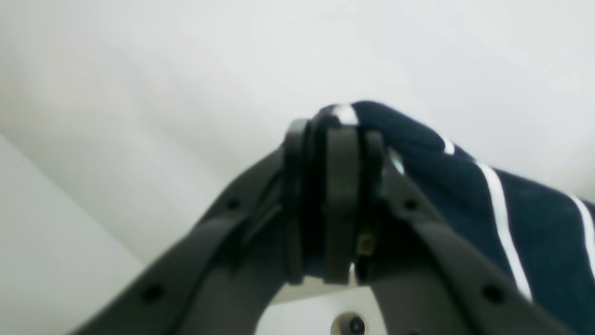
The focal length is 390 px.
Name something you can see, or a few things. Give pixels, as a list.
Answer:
- t-shirt (547, 234)

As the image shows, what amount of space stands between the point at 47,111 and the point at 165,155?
15.7 centimetres

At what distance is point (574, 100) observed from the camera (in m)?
0.529

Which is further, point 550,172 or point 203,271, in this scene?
point 550,172

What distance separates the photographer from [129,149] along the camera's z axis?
57.9cm

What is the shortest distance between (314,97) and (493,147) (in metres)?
0.293

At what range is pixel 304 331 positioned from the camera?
71.1cm

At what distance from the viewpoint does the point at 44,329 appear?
554 millimetres

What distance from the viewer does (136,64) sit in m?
0.497

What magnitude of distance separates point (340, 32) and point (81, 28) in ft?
1.003

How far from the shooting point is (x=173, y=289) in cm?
6.6

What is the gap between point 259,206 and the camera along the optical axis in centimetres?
9.0

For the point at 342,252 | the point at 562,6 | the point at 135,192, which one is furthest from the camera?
the point at 135,192

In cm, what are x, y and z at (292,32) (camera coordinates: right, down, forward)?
(-0.5, -16.4, 47.0)

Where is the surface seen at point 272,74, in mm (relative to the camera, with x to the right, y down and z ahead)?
(-31, -120, 502)

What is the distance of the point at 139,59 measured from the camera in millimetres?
493

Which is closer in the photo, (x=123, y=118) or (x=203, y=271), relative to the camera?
(x=203, y=271)

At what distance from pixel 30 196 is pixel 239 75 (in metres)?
0.350
